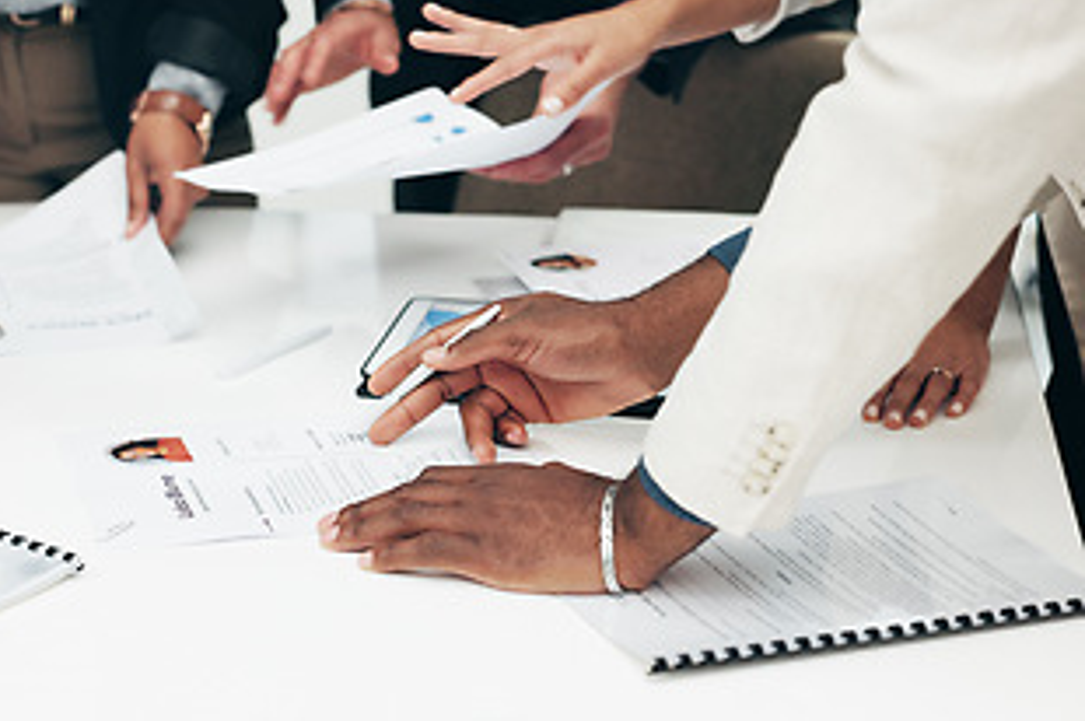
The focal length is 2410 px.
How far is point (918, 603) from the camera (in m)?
1.277
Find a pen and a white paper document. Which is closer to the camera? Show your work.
Pen: at (271, 351), depth ≈ 162.3 cm
White paper document: at (243, 477), depth ≈ 142.3 cm
Depths: 142.3 < 162.3
Closer to the camera: white paper document
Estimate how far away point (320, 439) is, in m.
1.481
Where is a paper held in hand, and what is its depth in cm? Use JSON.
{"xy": [390, 148], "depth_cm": 162.4}
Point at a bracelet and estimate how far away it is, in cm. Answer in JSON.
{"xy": [610, 540], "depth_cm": 129.6}
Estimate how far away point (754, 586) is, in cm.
129.9
